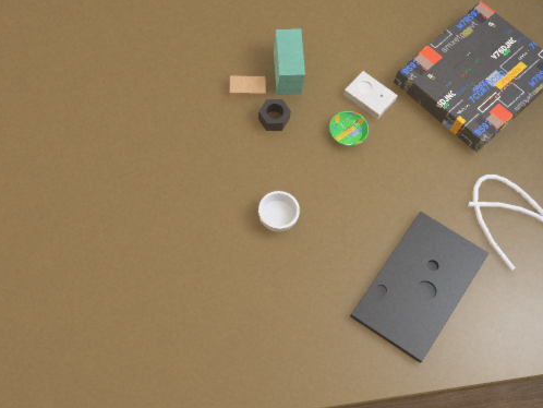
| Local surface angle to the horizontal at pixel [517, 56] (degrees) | 0 |
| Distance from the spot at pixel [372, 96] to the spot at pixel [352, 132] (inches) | 2.4 |
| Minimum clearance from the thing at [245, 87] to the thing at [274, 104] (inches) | 0.6 |
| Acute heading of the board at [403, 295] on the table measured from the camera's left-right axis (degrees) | 56 |
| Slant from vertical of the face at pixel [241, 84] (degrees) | 90 |
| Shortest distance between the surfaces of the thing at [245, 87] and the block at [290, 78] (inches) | 0.6 |
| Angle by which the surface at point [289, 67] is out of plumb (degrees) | 90 |
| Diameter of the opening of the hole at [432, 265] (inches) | 0.6 |
